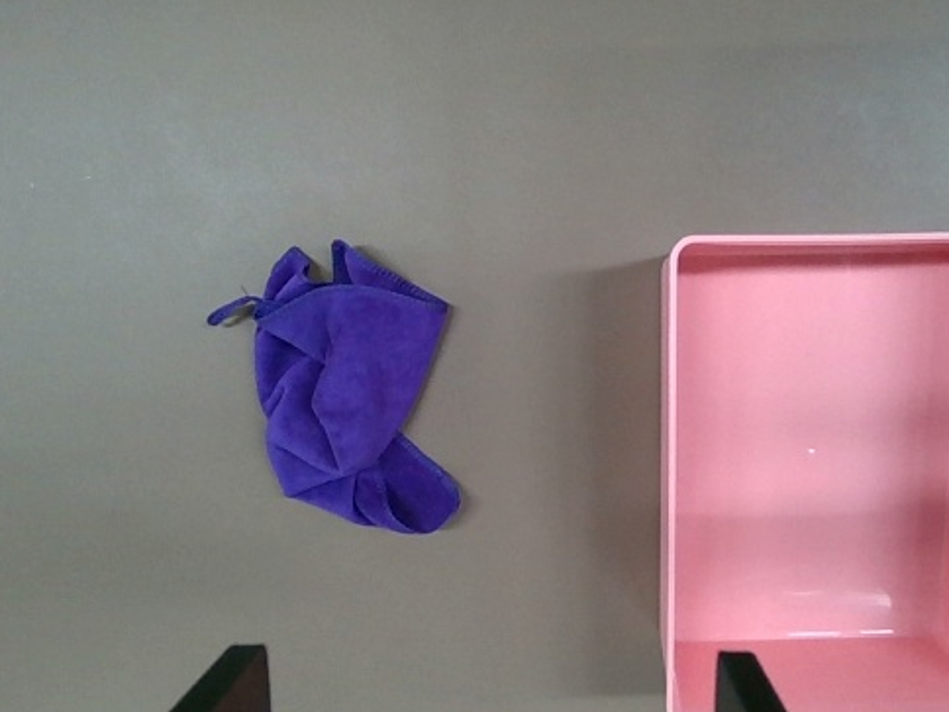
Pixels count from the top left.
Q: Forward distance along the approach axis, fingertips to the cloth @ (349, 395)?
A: ~0.369 meters
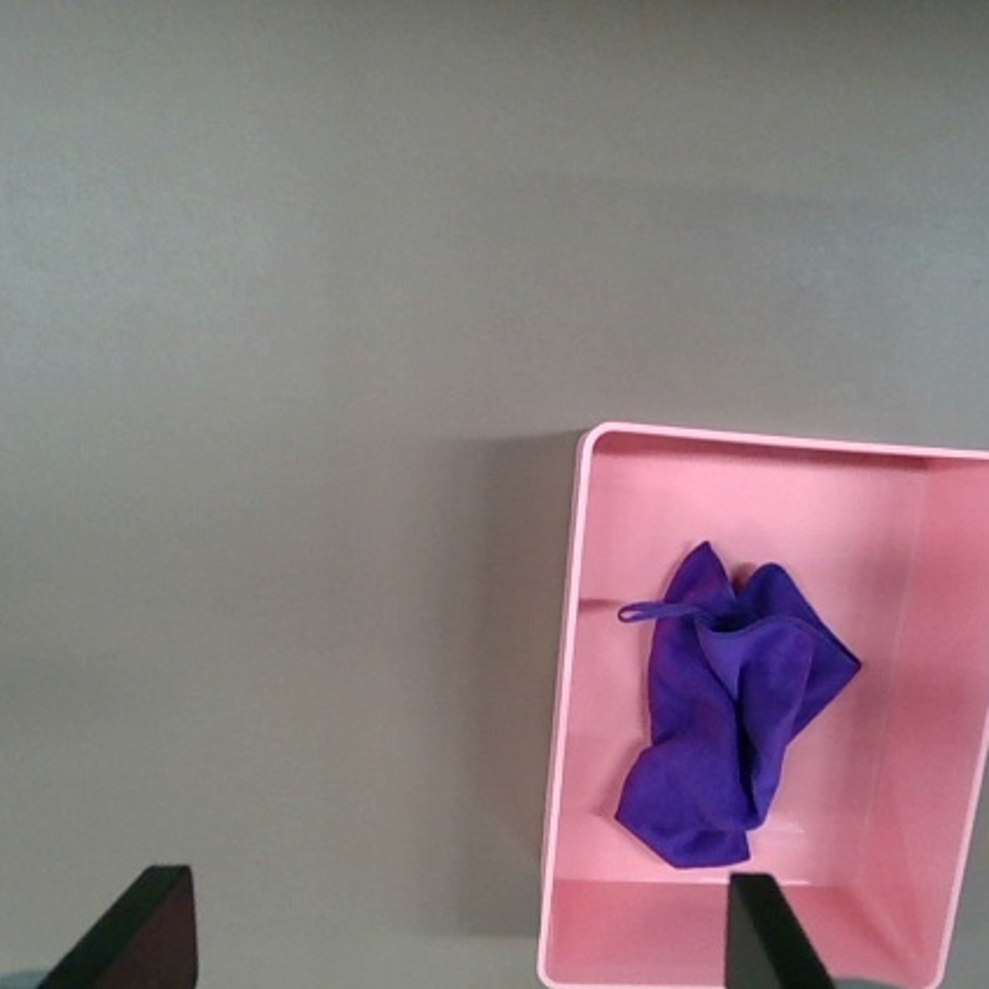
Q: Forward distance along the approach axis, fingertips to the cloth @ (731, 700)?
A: ~0.375 meters
